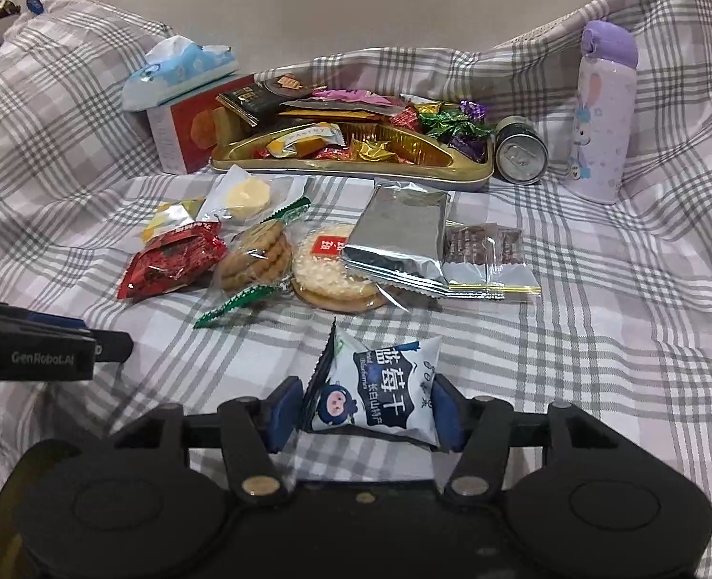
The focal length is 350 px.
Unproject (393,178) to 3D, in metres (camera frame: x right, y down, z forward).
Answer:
(0.032, -0.097, 0.300)

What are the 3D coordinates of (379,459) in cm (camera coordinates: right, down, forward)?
(0.9, 6.9, 13.4)

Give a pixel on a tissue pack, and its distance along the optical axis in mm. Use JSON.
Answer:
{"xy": [179, 72], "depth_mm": 332}

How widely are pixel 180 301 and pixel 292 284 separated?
0.265 feet

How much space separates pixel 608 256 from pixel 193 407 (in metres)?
0.30

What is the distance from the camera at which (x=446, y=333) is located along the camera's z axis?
0.19 metres

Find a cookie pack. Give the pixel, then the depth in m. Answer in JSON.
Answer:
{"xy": [258, 259], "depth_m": 0.199}

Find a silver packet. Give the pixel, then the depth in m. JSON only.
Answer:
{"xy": [401, 237], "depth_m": 0.204}

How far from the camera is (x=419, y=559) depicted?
4.0 centimetres

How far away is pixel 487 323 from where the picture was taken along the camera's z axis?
19.0 cm

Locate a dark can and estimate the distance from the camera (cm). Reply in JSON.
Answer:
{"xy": [521, 151], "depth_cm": 30.8}

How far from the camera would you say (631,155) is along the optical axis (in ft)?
0.97

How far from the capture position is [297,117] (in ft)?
1.20

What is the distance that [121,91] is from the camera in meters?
0.35

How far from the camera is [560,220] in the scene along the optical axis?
0.27 meters

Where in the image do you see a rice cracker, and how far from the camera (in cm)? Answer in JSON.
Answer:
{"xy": [334, 275], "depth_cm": 20.4}

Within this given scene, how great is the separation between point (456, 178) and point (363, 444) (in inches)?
9.14

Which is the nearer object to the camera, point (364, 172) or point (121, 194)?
point (364, 172)

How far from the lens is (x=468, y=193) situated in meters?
0.29

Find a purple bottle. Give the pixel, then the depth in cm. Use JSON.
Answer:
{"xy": [602, 113], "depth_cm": 25.0}

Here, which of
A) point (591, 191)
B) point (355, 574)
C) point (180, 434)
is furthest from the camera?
point (591, 191)

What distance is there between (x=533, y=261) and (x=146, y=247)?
10.85 inches

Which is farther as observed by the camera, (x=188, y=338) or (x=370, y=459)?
(x=188, y=338)
